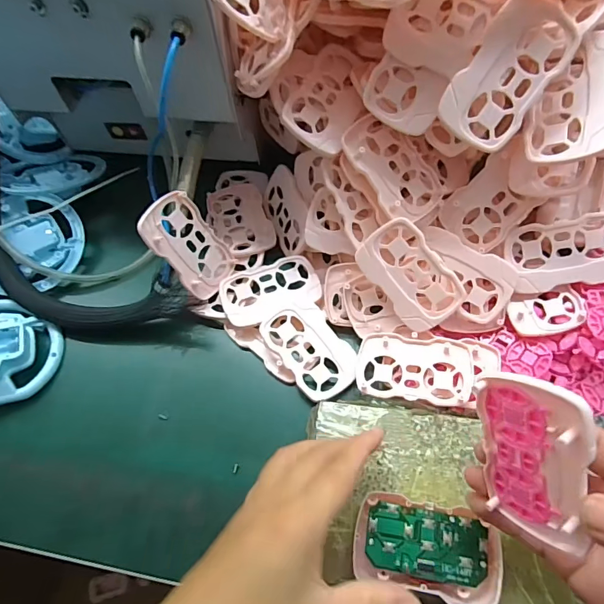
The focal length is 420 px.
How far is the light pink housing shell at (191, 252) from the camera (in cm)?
36.2
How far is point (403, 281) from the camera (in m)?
0.333
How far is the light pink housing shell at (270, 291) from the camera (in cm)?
37.9
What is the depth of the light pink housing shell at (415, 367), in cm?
33.6
